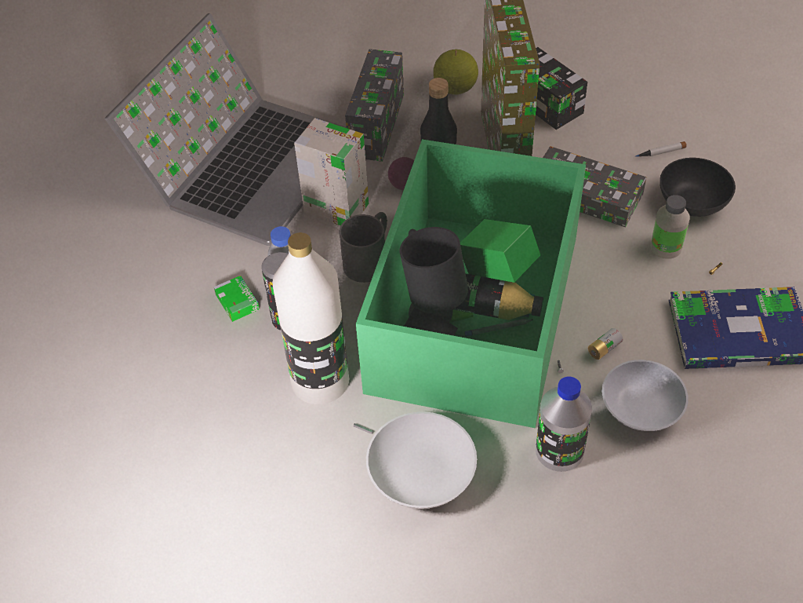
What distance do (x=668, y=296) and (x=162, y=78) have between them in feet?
3.003

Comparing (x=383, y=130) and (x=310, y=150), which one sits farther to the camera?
(x=383, y=130)

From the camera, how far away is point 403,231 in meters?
1.692

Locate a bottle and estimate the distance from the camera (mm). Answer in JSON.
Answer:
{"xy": [499, 299], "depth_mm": 1648}

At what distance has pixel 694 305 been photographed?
172.5 cm

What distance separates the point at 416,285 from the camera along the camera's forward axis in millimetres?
1589

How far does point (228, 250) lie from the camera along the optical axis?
6.080 ft

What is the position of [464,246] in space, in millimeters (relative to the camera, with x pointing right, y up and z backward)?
(93, 82, -1646)

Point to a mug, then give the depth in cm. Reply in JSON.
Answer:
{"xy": [437, 279], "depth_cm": 157.1}

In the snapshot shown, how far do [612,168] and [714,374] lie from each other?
416mm

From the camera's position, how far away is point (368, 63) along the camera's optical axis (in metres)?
1.994

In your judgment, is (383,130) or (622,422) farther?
(383,130)

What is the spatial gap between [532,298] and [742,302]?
0.340 metres

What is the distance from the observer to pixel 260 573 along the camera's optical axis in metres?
1.485

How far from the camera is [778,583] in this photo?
145.4cm

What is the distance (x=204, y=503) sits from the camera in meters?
1.554

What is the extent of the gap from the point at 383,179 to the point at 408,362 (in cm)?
48.4

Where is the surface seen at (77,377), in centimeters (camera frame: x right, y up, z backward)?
(-49.4, -11.5, -169.8)

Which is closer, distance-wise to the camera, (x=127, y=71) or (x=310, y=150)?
(x=310, y=150)
